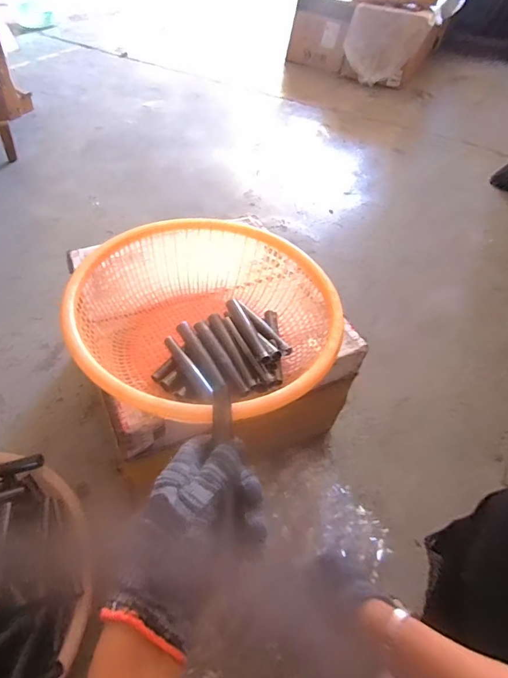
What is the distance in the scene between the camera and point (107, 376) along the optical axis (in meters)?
0.497

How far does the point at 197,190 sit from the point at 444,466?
118.8 cm

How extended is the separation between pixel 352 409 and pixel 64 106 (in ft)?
6.088

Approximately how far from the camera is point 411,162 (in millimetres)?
1980

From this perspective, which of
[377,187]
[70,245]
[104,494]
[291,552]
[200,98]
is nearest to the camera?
[291,552]

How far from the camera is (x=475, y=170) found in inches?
75.49

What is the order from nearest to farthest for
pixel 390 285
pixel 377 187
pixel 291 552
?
pixel 291 552 → pixel 390 285 → pixel 377 187

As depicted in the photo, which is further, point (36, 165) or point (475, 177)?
point (475, 177)

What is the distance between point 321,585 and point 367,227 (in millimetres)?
1197

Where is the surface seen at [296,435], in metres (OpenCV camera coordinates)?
(0.085, 0.199, 0.921)

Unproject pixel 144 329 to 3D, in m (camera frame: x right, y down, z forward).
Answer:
(-0.195, -0.020, 0.719)

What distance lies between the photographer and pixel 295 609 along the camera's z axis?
0.732 metres

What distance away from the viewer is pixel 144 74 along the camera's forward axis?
214.5 centimetres

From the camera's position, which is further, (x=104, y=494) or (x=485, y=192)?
(x=485, y=192)

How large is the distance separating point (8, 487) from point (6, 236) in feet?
2.815

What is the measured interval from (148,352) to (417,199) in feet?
4.788

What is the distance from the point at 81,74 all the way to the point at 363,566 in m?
2.730

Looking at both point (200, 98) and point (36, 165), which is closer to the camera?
point (36, 165)

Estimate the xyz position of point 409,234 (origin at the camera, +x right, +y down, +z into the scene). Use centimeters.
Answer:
(57.3, -39.9, 157.6)

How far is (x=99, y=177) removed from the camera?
150.6cm

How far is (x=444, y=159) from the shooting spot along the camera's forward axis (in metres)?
1.970

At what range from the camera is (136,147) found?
5.610 feet

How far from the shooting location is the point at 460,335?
1263 millimetres
